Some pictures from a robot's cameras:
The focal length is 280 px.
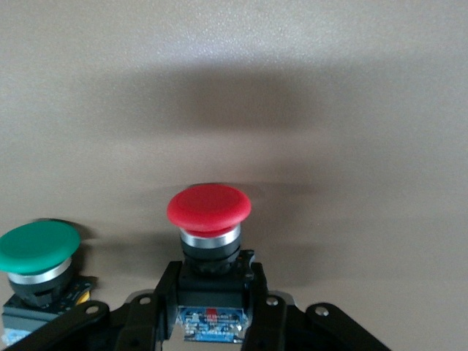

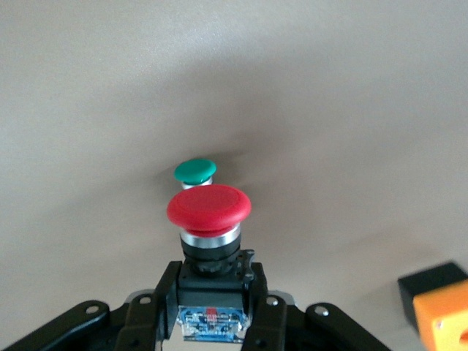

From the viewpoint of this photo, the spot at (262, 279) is 138 mm away.
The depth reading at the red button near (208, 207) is 127 mm.
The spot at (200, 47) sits 234 mm from the camera.
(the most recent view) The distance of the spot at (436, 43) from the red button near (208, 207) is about 253 mm.
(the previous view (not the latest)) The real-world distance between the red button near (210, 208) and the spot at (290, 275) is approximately 70 mm.
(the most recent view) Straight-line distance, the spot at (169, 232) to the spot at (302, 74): 205 mm.
